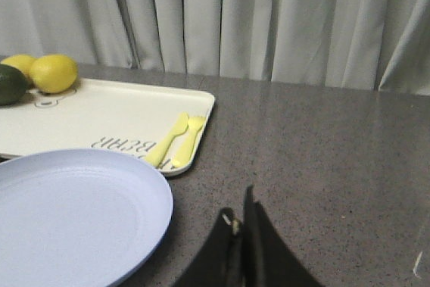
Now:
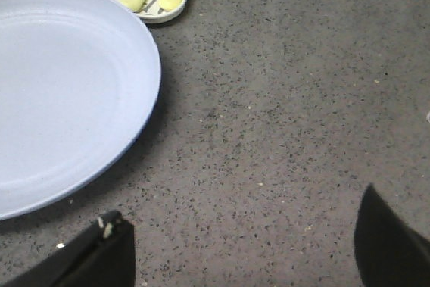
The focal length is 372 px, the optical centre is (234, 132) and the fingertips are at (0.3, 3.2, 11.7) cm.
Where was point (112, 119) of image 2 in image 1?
[130, 244]
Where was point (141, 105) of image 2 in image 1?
[154, 233]
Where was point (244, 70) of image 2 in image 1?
[236, 208]
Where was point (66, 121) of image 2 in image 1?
[94, 246]
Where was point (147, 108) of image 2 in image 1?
[159, 235]
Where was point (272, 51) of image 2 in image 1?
[259, 195]
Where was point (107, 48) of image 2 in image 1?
[130, 194]
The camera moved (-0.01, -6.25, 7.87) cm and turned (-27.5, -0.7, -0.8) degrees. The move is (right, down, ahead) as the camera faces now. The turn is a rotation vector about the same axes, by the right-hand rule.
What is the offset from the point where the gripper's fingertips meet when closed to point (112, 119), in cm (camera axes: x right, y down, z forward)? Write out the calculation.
Same point in image 1: (130, 244)
Lens distortion: small
Corrected for the turn = (130, 244) rotated by (27.5, 0.7, 0.8) degrees = (137, 60)
Disparity in y = 60 - 119 = -59 px
Pixels from centre = 60 - 132 = -72 px
Depth = (focal length * move down - pixels from centre * move ahead) / disparity = (372 * (-6.25) - (-72) * 7.87) / (-59) = (-2325 - (-566.64)) / (-59) = -1758.36 / (-59) = 29.8 cm
Right of the camera = (x - centre x) * depth / focal length = (112 - 234) * 29.8 / 372 = -9.8 cm
Down from the camera = (y - centre y) * depth / focal length = (119 - 132) * 29.8 / 372 = -1.0 cm
From the fingertips = (right, down, depth) - fingertips = (-9.8, -1.0, 29.8) - (0.3, 3.2, 11.7) = (-10.1, -4.2, 18.1) cm
Between the fingers? no
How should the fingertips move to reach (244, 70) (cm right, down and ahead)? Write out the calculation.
Same point in image 1: (236, 208)
Lens distortion: small
Corrected for the turn = (236, 208) rotated by (27.5, 0.7, 0.8) degrees = (241, 26)
Disparity in y = 26 - 70 = -44 px
Pixels from centre = 26 - 132 = -106 px
Depth = (focal length * move down - pixels from centre * move ahead) / disparity = (372 * (-6.25) - (-106) * 7.87) / (-44) = (-2325 - (-834.22)) / (-44) = -1490.78 / (-44) = 33.9 cm
Right of the camera = (x - centre x) * depth / focal length = (244 - 234) * 33.9 / 372 = 0.9 cm
Down from the camera = (y - centre y) * depth / focal length = (70 - 132) * 33.9 / 372 = -5.6 cm
From the fingertips = (right, down, depth) - fingertips = (0.9, -5.6, 33.9) - (0.3, 3.2, 11.7) = (0.6, -8.8, 22.2) cm
Between the fingers? no
